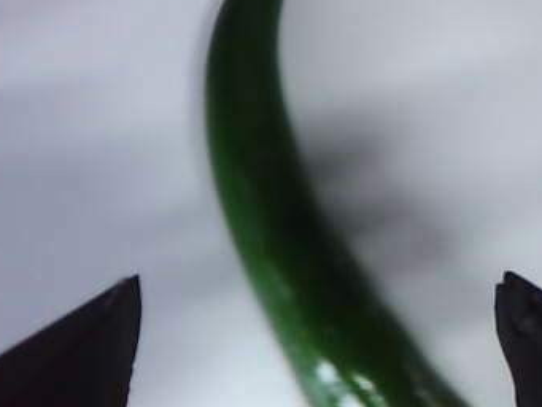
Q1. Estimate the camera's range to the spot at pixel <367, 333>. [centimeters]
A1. roughly 16.4 cm

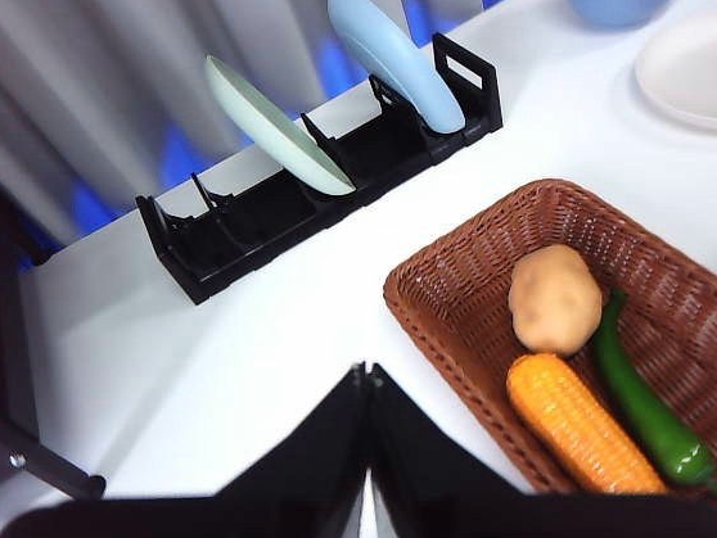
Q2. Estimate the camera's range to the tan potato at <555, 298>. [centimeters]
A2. roughly 42.5 cm

